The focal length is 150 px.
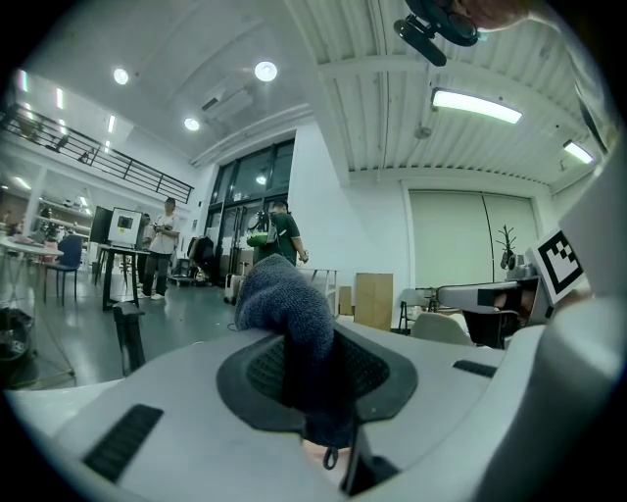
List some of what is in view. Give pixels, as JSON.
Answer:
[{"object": "cloth", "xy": [288, 313]}]

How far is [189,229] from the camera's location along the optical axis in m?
4.361

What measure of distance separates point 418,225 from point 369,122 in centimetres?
191.4

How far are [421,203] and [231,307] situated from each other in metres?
3.933

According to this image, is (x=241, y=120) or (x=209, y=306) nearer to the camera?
(x=209, y=306)

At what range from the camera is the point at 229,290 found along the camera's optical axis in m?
2.438

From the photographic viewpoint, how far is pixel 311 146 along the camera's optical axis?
3.304 m

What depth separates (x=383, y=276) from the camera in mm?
2316

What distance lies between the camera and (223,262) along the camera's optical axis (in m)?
3.972

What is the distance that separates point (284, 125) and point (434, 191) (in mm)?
4311

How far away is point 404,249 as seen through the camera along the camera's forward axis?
231.8 cm

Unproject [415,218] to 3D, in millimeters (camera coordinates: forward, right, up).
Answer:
(2411, 1931, 571)

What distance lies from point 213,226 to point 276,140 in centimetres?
347.0

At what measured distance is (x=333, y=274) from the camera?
2.366 meters

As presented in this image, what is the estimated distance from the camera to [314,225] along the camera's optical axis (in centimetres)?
290.2

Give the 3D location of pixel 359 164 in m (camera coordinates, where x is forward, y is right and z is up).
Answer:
(2.528, 0.893, 1.603)

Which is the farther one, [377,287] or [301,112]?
[301,112]

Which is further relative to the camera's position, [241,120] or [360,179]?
[241,120]
